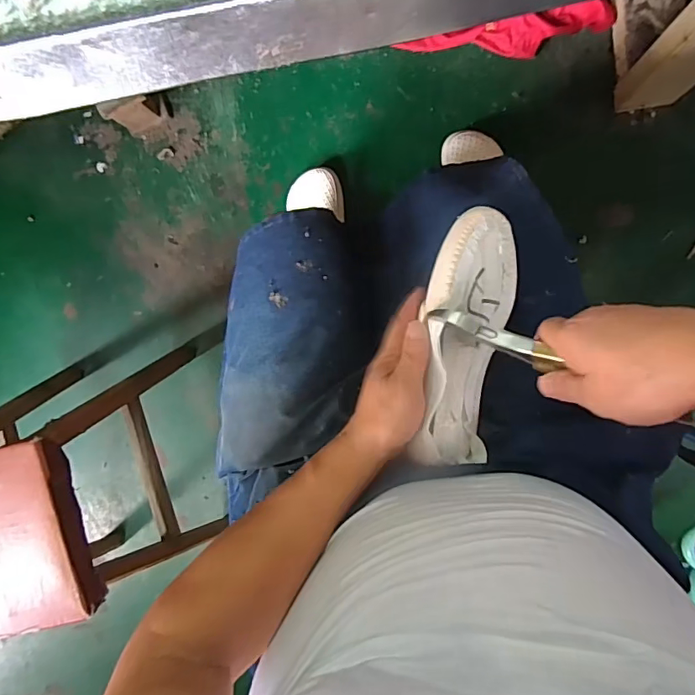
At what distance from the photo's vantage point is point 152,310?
1069mm

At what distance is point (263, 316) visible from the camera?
0.487 metres

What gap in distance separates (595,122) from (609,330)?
0.806 metres

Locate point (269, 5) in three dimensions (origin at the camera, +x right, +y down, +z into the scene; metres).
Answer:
(-0.050, -0.220, 0.318)

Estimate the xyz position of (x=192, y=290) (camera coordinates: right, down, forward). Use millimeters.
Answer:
(-331, -121, 1058)

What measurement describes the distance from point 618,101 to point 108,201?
40.46 inches

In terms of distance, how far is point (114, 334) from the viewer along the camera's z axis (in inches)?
43.60

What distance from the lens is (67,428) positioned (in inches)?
27.63

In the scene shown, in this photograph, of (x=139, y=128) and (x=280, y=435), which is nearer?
(x=280, y=435)

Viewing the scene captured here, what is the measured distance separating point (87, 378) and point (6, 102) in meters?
0.820

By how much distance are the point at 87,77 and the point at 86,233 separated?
2.685 ft

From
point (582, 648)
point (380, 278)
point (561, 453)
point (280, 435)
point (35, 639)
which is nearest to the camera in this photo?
point (582, 648)

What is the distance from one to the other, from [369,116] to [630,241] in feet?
1.823

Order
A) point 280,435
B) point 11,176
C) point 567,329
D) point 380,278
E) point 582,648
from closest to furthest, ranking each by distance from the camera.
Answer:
point 582,648, point 567,329, point 280,435, point 380,278, point 11,176

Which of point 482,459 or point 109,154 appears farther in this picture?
point 109,154

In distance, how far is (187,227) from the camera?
1.048m

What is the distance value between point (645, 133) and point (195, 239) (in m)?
0.883

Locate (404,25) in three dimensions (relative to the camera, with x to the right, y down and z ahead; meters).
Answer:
(0.038, -0.217, 0.334)

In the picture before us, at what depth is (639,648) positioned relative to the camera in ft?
0.897

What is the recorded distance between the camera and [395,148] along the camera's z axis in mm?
976

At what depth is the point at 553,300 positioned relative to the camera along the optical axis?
46.3 centimetres

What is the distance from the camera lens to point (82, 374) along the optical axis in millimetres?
1094

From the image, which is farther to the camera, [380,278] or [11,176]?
[11,176]
